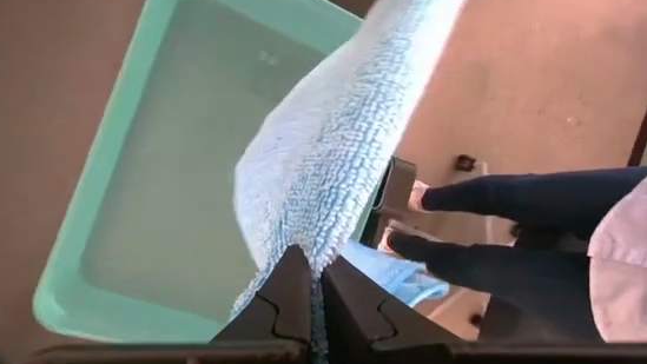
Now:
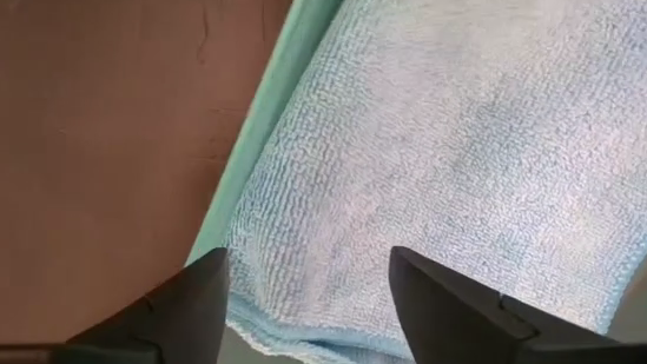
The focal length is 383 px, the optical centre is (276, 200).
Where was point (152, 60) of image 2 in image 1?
[2, 103]
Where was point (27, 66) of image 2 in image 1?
out of view
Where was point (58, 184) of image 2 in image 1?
out of view
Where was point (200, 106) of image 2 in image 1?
[36, 130]
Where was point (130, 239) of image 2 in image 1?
out of view
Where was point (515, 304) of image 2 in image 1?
on the gripper
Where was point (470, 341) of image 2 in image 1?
on the gripper
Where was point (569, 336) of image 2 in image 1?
on the gripper
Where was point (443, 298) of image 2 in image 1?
on the gripper
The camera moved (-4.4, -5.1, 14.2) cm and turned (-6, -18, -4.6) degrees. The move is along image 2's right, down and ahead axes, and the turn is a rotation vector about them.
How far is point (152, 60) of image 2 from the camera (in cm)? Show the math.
Same point in image 1: (2, 103)
Lens distortion: small
With the camera's turn undone = (2, 103) rotated by (6, 18, 4.6) degrees = (158, 62)
Parallax in x = 158 − 152 = 6 px, too small to triangulate
Estimated depth ≈ 15.7 cm
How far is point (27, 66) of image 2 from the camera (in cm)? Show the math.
Same point in image 1: out of view, so can't triangulate
Estimated depth ≈ 16.0 cm
